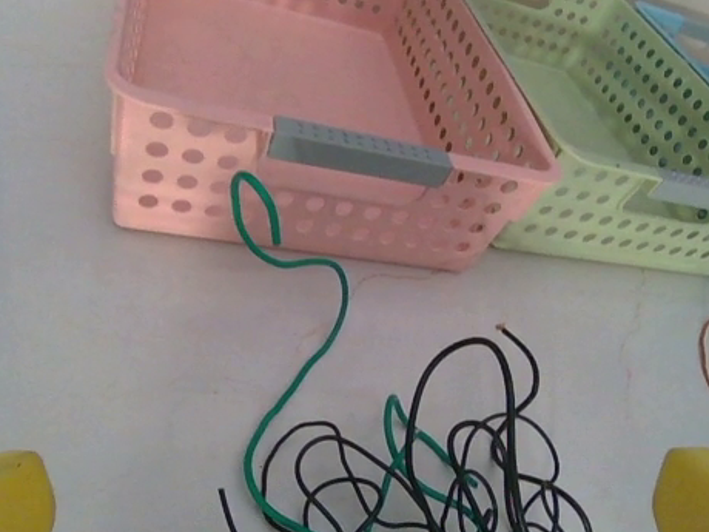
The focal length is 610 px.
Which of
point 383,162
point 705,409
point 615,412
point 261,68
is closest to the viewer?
point 383,162

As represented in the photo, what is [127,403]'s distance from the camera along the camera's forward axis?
0.228 m

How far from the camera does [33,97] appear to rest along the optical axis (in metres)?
0.319

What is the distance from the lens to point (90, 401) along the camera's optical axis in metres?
0.223

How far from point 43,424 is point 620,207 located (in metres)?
0.306

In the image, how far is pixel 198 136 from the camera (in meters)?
0.238

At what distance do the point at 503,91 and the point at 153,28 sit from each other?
23.3 centimetres

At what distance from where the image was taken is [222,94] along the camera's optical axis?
1.229ft

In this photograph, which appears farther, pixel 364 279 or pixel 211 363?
pixel 364 279

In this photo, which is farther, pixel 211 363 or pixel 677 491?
pixel 211 363

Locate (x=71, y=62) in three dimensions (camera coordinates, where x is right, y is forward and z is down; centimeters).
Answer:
(-16.7, 35.0, -12.0)

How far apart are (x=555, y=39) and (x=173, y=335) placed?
480mm

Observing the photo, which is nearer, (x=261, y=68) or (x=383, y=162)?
(x=383, y=162)

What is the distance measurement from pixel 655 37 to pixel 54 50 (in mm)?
465

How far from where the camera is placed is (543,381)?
0.310 meters

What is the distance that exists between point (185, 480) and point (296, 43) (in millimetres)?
335

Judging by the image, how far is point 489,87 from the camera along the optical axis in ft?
1.169

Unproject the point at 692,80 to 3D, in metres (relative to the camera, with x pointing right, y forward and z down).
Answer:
(0.264, 0.471, -0.144)

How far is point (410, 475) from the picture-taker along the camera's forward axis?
22.9 centimetres

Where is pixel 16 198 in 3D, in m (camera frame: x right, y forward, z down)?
(-0.155, 0.273, -0.031)

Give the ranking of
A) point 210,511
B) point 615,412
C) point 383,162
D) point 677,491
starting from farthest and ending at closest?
point 615,412 > point 383,162 > point 210,511 > point 677,491

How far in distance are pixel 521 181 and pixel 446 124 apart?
0.432 feet

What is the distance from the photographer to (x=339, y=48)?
46.8cm
